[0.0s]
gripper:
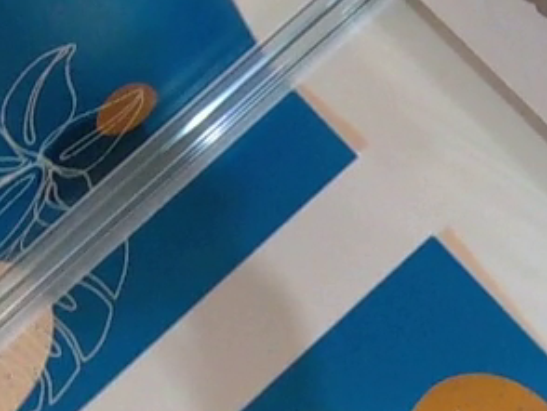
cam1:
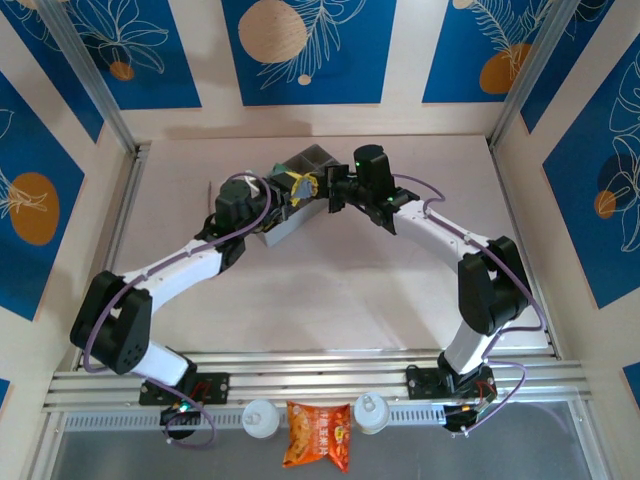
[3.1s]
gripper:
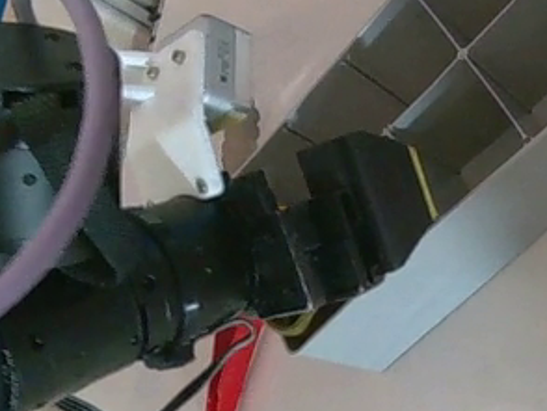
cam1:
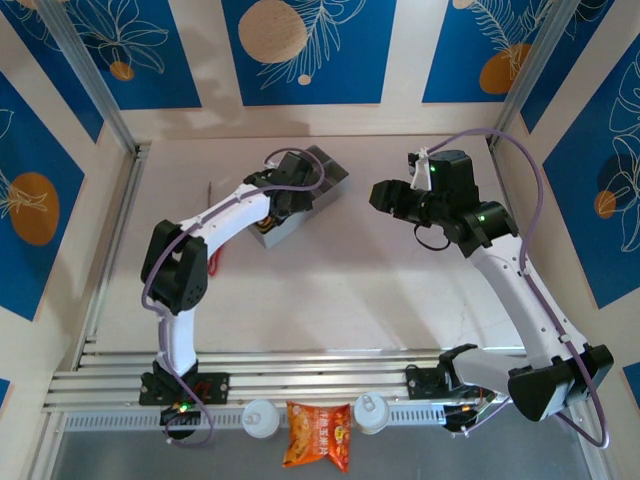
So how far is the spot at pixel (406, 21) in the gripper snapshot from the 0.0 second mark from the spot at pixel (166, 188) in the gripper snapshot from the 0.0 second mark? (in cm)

29.9

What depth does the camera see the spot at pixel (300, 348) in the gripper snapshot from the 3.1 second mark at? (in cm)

42.8

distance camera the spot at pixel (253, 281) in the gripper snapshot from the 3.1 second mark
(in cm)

30.5

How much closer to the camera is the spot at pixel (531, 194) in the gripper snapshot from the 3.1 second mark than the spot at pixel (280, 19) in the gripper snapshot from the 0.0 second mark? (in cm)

36.5

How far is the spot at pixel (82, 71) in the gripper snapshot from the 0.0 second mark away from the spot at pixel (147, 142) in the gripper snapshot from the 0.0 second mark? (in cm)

14.1

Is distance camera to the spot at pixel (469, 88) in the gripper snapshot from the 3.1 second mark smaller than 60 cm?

Yep

